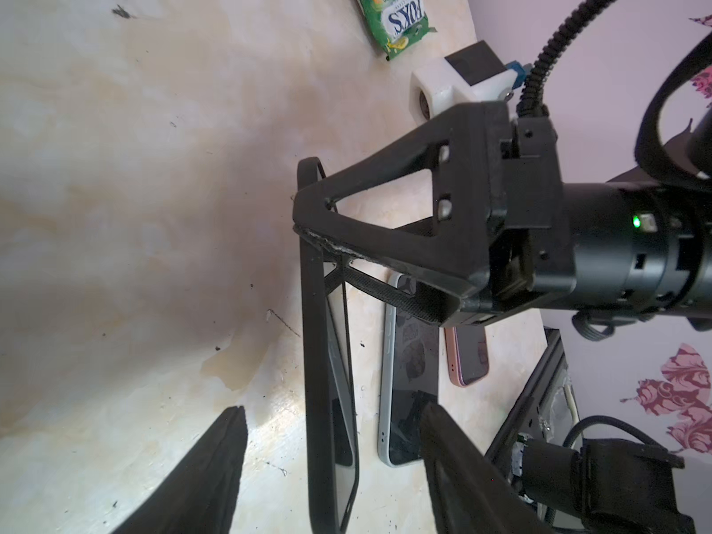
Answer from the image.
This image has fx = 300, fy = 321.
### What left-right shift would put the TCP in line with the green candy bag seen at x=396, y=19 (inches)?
Maybe 2.9 inches right.

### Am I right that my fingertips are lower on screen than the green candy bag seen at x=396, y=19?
Yes.

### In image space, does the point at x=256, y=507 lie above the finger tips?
No.

